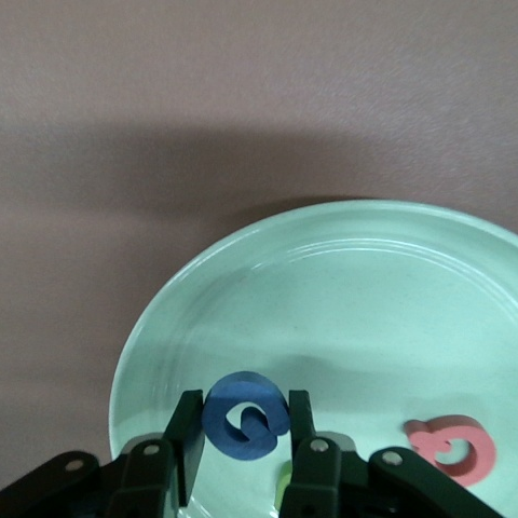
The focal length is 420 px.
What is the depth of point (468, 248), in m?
0.149
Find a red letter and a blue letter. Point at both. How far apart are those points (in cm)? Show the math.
Red letter: pixel (450, 450), depth ≈ 17.4 cm
Blue letter: pixel (245, 420), depth ≈ 14.8 cm
Difference in the image plane ≈ 8.7 cm
Depth difference = 17.4 − 14.8 = 2.6 cm
Straight-line distance = √(difference in the image plane² + depth difference²) = √(8.7² + 2.6²) = 9.1 cm
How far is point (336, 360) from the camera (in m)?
0.175
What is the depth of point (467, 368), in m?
0.169
